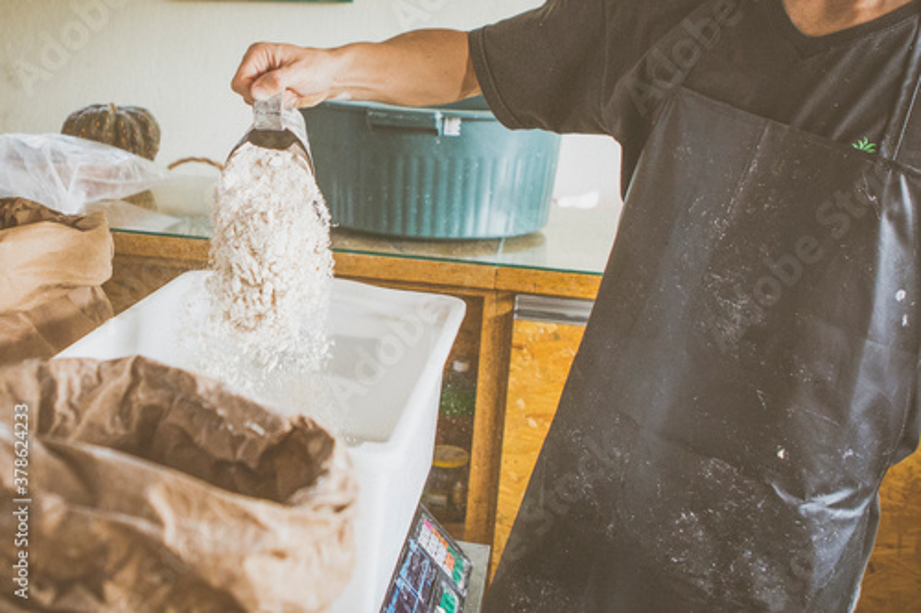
which farther the green plastic tub @ [431, 170] or point [183, 291]:
the green plastic tub @ [431, 170]
which farther point [124, 15] or point [96, 481]:
point [124, 15]
point [693, 267] distance from viewpoint:
1.7m
point-to-point distance point [183, 291]–the green plastic tub @ [431, 170]:
0.6m
point [693, 267] ↔ point [96, 481] distance:
1.0m
